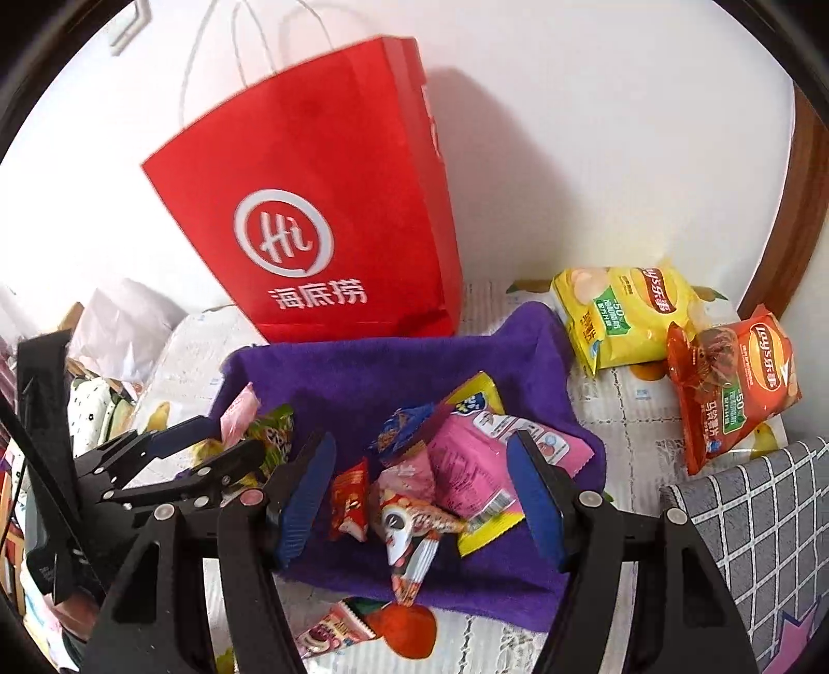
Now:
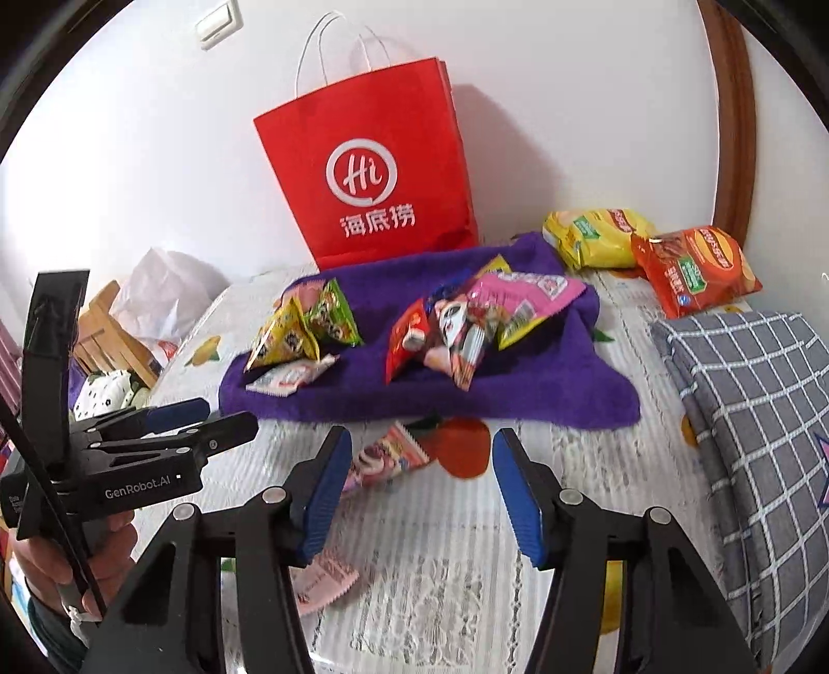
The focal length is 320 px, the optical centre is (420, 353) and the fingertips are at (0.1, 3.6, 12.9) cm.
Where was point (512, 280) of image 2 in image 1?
[492, 434]
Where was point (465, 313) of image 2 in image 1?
[410, 531]
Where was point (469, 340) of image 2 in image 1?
[416, 559]
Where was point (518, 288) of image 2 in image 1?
[496, 462]
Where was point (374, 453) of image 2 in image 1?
[319, 636]
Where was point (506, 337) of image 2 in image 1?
[471, 538]
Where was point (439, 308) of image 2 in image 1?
[383, 493]
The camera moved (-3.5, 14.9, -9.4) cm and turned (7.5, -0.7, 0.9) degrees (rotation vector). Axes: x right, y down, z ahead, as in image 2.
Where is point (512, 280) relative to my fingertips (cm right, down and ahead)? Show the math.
In image 1: (492, 434)
Lens distortion: small
With the camera's turn undone = (492, 434) rotated by (-7.5, 0.7, -0.9) degrees = (501, 479)
Parallax in y = 479 − 280 = 199 px
Pixels from centre = 479 − 353 = 126 px
Depth = (focal length × move down − pixels from centre × move ahead) / parallax = (320 × 14.9 − 126 × (-9.4)) / 199 = (4768 − (-1184.4)) / 199 = 5952.4 / 199 = 29.9 cm
Right of the camera ≈ 9.0 cm
Down from the camera ≈ -7.2 cm
From the fingertips = (right, down, depth) − fingertips = (9.0, -7.2, 29.9) − (0.1, 3.6, 12.9) = (8.9, -10.8, 17.0) cm
Between the fingers? no
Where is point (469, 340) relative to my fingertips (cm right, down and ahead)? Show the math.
In image 1: (416, 559)
Lens distortion: too large to triangulate
Depth by eye ≈ 23.5 cm
Right of the camera = (x − centre x) × depth / focal length = (469 − 420) × 23.5 / 320 = 3.6 cm
Down from the camera = (y − centre y) × depth / focal length = (340 − 353) × 23.5 / 320 = -1.0 cm
From the fingertips = (right, down, depth) − fingertips = (3.6, -1.0, 23.5) − (0.1, 3.6, 12.9) = (3.5, -4.6, 10.6) cm
Between the fingers? no
